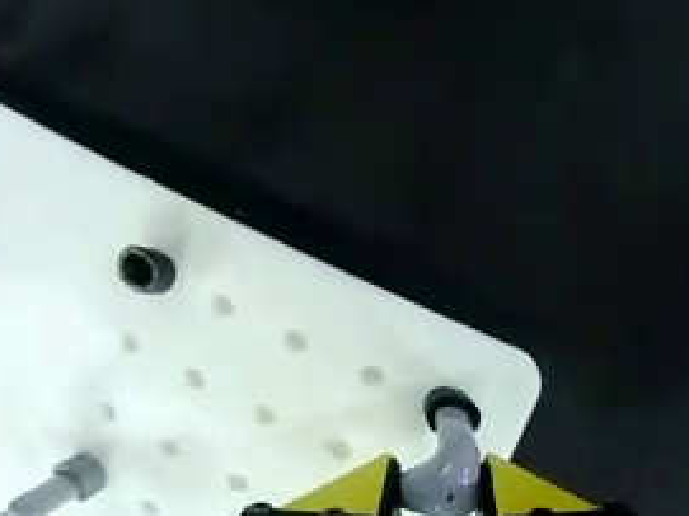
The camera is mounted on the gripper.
depth of point (158, 196): 0.135 m
the small white earbud at (438, 476) compared to point (685, 453), nearer: the small white earbud at (438, 476)
distance between point (364, 207) and point (158, 196): 0.054 m
